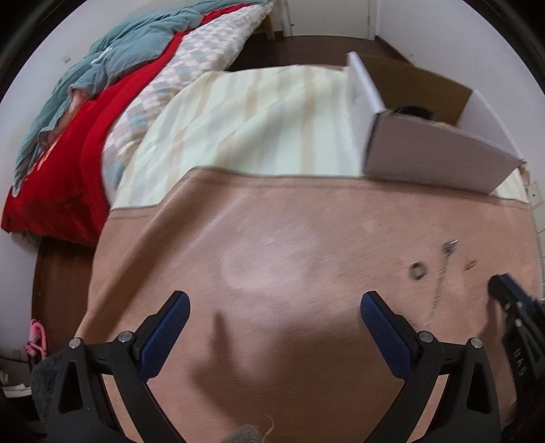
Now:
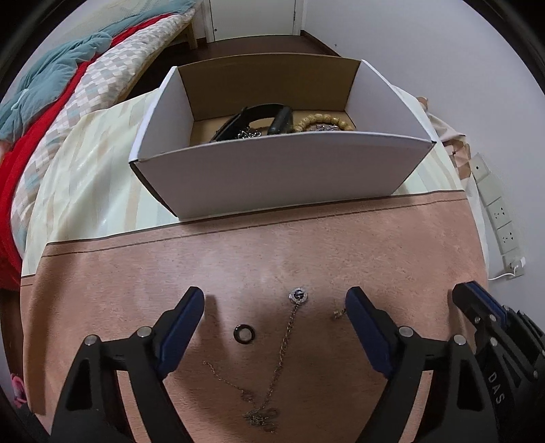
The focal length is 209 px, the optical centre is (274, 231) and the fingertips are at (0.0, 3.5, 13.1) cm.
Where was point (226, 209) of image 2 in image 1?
[402, 175]
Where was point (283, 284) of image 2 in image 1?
[439, 237]
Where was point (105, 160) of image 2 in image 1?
[276, 106]
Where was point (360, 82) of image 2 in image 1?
[470, 107]
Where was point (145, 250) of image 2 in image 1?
[330, 194]
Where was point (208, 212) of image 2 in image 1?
[390, 174]
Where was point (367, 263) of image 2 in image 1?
[480, 236]
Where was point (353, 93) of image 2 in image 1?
[464, 113]
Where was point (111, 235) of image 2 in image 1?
[284, 175]
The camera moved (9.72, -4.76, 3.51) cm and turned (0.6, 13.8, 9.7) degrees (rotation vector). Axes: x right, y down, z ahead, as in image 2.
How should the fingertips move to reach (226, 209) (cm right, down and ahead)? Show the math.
In image 1: (402, 175)
Lens distortion: too large to triangulate
Estimated depth ≈ 14.2 cm
Right of the camera = (x - centre x) × depth / focal length = (226 - 274) × 14.2 / 209 = -3.3 cm
Down from the camera = (y - centre y) × depth / focal length = (209 - 231) × 14.2 / 209 = -1.5 cm
Offset = (right, down, depth) - fingertips = (-3.3, -1.5, 14.2) - (0.0, 3.5, 13.1) = (-3.3, -5.0, 1.1) cm
If I closed now, would that point be between the fingertips? no
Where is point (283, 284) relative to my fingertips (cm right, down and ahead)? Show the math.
In image 1: (439, 237)
Lens distortion: too large to triangulate
Estimated depth ≈ 13.1 cm
Right of the camera = (x - centre x) × depth / focal length = (283 - 274) × 13.1 / 209 = 0.6 cm
Down from the camera = (y - centre y) × depth / focal length = (284 - 231) × 13.1 / 209 = 3.3 cm
Offset = (right, down, depth) - fingertips = (0.6, 3.3, 13.1) - (0.0, 3.5, 13.1) = (0.6, -0.2, 0.0) cm
If I closed now, would that point be between the fingertips? yes
